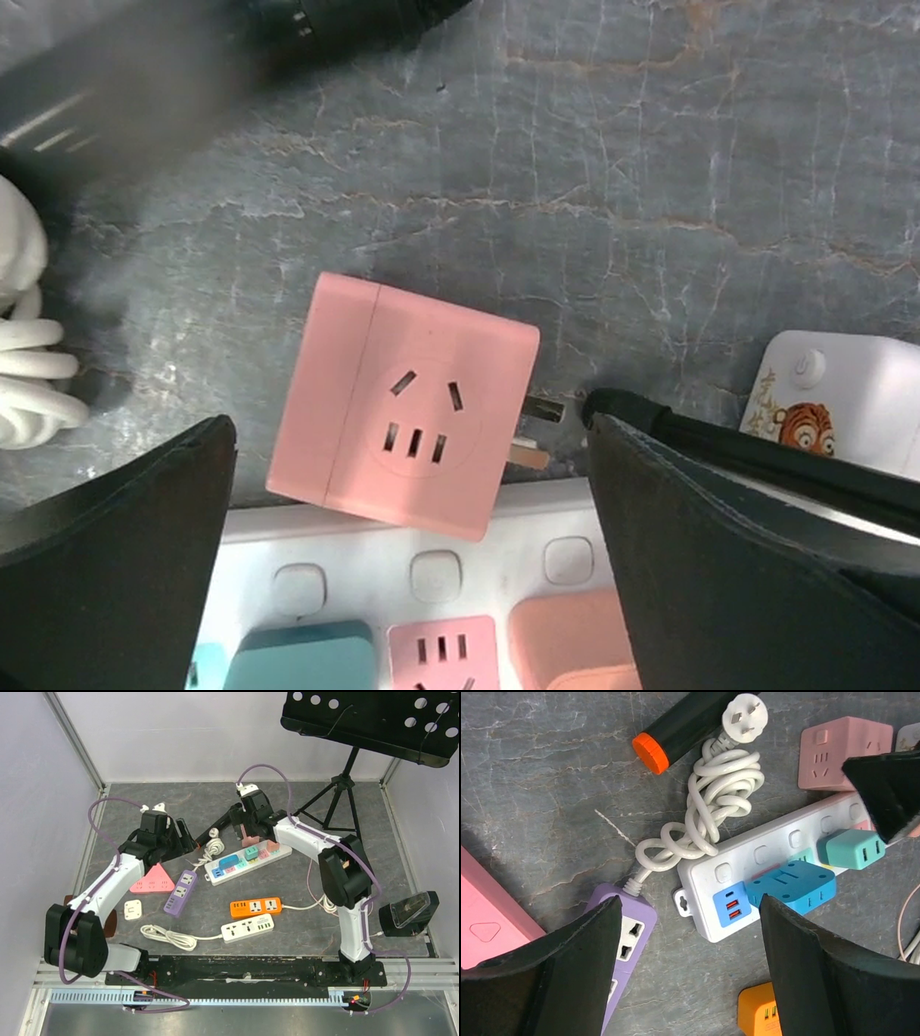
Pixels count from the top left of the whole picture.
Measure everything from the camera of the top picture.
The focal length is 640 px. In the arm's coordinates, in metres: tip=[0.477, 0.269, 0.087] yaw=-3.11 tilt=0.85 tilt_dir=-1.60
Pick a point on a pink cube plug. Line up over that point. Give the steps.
Pink cube plug: pixel (406, 408)
Spot straight below the gripper: (408, 421)
Offset right in the image ≈ -0.001 m
Offset up in the image ≈ 0.004 m
Image right, in the arm's axes = (cos(yaw), sin(yaw)) = (cos(-3.11), sin(-3.11)) = (-1.000, -0.032)
Image up, in the arm's axes = (-sin(yaw), cos(yaw)) = (0.032, -1.000)
Move = offset right × image right + offset up × image up = -0.001 × (-1.000, -0.032) + 0.004 × (0.032, -1.000) = (0.001, -0.004) m
Goal = tip + move = (0.477, 0.269) + (0.001, -0.004) = (0.478, 0.265) m
Length of the move = √(0.001² + (-0.004)²) = 0.004 m
Lined up to begin with (within 0.02 m)? 0.004 < 0.02, so yes
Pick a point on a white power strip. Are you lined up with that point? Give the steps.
White power strip: pixel (427, 568)
Spot straight below the gripper: (408, 421)
Offset right in the image ≈ 0.007 m
Offset up in the image ≈ -0.049 m
Image right, in the arm's axes = (cos(yaw), sin(yaw)) = (cos(-3.11), sin(-3.11)) = (-1.000, -0.032)
Image up, in the arm's axes = (-sin(yaw), cos(yaw)) = (0.032, -1.000)
Move = offset right × image right + offset up × image up = 0.007 × (-1.000, -0.032) + (-0.049) × (0.032, -1.000) = (-0.009, 0.049) m
Goal = tip + move = (0.477, 0.269) + (-0.009, 0.049) = (0.468, 0.318) m
Length of the move = √((-0.009)² + 0.049²) = 0.050 m
Lined up (within 0.02 m)? 0.050 ≥ 0.02, so no
